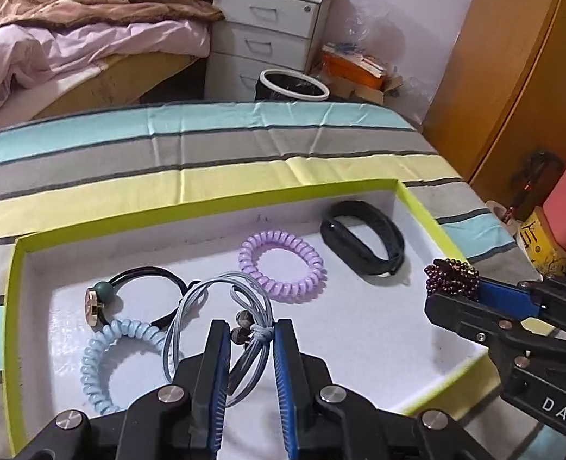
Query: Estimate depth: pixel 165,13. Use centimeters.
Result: ~89.2 cm
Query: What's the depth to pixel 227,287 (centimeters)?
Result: ~19.6 cm
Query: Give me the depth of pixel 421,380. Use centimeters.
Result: ~18.0 cm
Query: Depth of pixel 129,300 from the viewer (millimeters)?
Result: ~174 mm
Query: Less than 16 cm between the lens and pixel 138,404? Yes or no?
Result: yes
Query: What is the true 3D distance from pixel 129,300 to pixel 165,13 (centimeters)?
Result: ~108.7 cm
